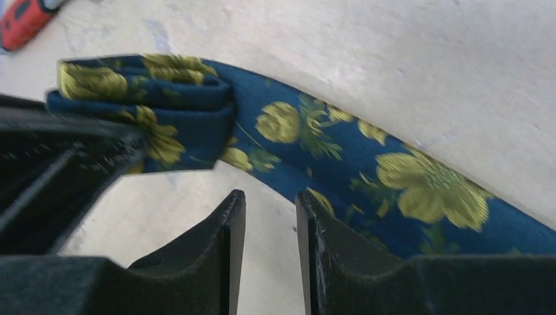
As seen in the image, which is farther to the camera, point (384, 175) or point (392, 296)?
point (384, 175)

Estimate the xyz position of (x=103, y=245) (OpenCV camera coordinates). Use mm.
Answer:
(-156, 78, 305)

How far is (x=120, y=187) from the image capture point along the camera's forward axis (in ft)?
0.923

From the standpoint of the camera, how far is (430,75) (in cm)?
14.1

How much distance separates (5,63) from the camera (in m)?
0.400

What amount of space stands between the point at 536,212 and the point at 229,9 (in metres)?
0.176

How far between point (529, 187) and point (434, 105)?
4.5cm

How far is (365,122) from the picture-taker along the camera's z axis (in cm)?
15.1

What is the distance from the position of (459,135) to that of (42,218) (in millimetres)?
158

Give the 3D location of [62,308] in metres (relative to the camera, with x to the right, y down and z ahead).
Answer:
(-0.020, 0.014, 0.031)

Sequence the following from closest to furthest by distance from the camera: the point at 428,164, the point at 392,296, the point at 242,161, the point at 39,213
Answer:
1. the point at 392,296
2. the point at 39,213
3. the point at 428,164
4. the point at 242,161

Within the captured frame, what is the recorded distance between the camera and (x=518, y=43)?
0.405ft

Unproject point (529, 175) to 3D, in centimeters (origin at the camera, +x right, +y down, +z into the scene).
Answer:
(9.1, 0.6, 12.5)

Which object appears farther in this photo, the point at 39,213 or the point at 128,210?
the point at 128,210

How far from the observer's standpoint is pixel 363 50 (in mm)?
156

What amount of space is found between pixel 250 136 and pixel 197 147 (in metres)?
0.027

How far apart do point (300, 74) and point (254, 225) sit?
8.9 cm

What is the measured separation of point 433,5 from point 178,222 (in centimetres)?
19.8

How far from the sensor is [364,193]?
0.498 feet

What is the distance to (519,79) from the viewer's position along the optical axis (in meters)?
0.124

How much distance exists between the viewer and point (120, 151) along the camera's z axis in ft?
0.452

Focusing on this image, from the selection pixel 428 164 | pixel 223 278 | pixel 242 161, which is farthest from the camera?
pixel 242 161

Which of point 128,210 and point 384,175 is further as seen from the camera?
point 128,210
